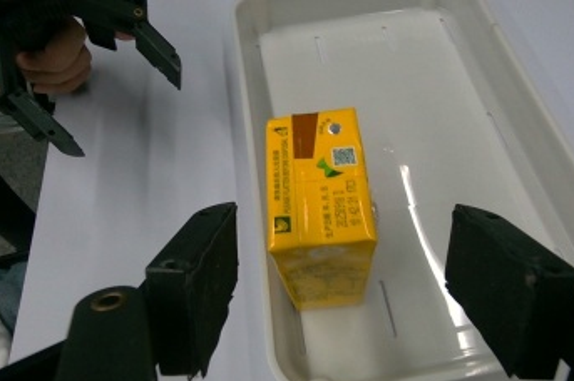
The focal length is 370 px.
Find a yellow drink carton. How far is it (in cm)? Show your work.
Position in the image: (318, 203)
Opposite edges: (267, 216), (370, 203)
Size in the image = √((370 − 267)² + (216 − 203)²) = 104 px
Actual size ≈ 4.0 cm
Distance from the camera = focal length × actual size ÷ size in the image = 370 × 4.0 ÷ 104 = 14.2 cm
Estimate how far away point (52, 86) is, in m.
0.29
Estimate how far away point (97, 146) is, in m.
0.30
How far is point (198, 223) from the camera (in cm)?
8.5
